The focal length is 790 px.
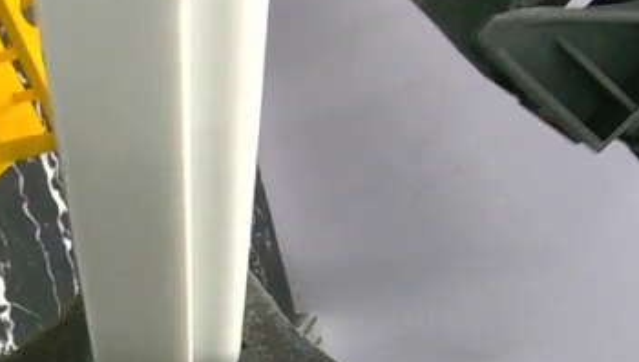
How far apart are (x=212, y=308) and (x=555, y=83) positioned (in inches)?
12.01

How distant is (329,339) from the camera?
1051mm

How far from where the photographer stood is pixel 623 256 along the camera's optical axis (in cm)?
94.2

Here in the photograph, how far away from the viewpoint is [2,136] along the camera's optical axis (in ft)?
1.700

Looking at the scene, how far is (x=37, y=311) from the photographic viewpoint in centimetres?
55.2

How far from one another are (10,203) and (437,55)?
0.541m

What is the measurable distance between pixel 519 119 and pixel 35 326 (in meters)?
0.590

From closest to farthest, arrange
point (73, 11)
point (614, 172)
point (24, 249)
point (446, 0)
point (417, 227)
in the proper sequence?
point (73, 11) → point (446, 0) → point (24, 249) → point (614, 172) → point (417, 227)

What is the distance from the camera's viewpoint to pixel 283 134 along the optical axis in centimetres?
98.5

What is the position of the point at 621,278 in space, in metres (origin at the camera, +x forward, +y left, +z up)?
(0.949, -0.331, -0.108)

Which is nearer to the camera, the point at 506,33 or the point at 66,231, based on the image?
the point at 506,33

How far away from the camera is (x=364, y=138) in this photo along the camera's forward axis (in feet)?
3.171

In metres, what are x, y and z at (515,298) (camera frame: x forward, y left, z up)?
(0.982, -0.225, -0.138)

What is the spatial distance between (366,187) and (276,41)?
0.681 ft

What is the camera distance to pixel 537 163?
934 mm

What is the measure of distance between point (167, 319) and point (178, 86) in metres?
0.028

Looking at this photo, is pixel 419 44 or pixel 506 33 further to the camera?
pixel 419 44

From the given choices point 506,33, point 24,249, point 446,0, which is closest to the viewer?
point 506,33

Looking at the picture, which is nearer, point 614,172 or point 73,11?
point 73,11

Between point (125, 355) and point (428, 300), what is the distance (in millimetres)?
50

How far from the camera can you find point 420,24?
915 millimetres

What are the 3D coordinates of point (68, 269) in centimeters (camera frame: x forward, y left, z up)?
(59.0, 19.4, -6.9)

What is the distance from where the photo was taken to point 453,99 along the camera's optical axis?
931 mm
